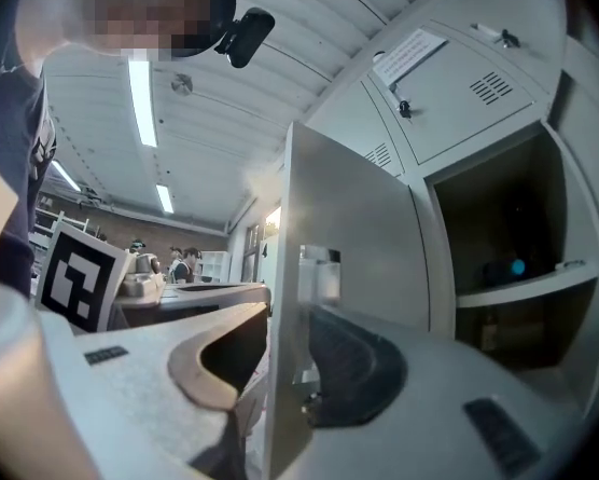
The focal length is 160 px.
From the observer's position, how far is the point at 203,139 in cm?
168.1

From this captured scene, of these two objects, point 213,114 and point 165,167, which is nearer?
point 213,114

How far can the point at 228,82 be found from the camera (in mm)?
1051

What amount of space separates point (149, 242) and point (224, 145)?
355.7 centimetres

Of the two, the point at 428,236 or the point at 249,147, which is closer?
the point at 428,236

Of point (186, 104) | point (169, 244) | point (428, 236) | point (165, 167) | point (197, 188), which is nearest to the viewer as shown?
point (428, 236)

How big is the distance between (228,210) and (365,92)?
3.778 metres

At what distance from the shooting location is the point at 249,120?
149.6cm

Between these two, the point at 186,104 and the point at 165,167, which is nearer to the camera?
the point at 186,104

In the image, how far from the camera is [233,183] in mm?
2647

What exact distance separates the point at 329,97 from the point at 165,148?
227.8 centimetres

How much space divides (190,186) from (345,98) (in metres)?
3.163

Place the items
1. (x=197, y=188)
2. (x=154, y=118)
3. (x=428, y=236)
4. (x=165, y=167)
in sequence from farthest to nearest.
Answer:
1. (x=197, y=188)
2. (x=165, y=167)
3. (x=154, y=118)
4. (x=428, y=236)

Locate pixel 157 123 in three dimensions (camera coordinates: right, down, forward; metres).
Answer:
(-1.738, -1.416, 1.295)

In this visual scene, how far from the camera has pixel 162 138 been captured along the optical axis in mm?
1530

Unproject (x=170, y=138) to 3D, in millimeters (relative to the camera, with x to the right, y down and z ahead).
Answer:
(-1711, -1336, 1562)

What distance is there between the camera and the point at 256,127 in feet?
5.263

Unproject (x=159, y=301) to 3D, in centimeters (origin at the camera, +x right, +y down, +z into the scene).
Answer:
(-9.5, 4.4, 8.7)

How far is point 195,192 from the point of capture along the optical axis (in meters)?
2.829

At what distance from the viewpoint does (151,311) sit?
76 mm

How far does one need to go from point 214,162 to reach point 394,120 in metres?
2.497

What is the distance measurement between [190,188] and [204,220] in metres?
1.622

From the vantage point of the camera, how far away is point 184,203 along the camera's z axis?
3.234 m
